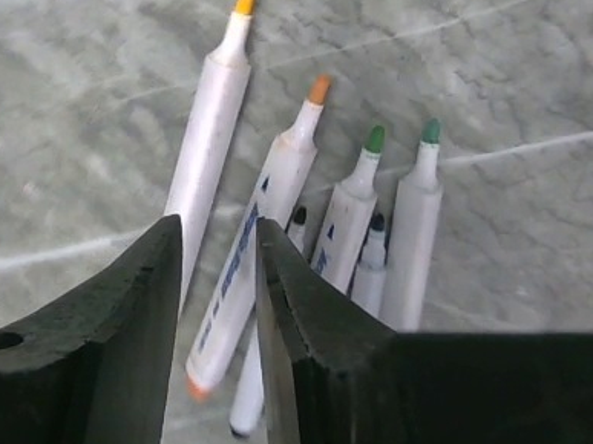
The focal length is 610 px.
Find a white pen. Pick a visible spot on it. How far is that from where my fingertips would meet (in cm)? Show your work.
Where the fingertips would meet: at (214, 232), depth: about 14.9 cm
White pen: at (222, 80), depth: about 16.4 cm
Ahead = object depth - fingertip depth = 16.4 - 14.9 = 1.5 cm
Right of the fingertips: about 0.2 cm
Down from the fingertips: about -3.9 cm
Total distance = sqrt(ahead^2 + right^2 + down^2) = sqrt(1.5^2 + 0.2^2 + (-3.9)^2) = 4.2 cm
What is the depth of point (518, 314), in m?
0.19
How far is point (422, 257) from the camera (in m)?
0.18
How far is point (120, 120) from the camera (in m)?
0.17
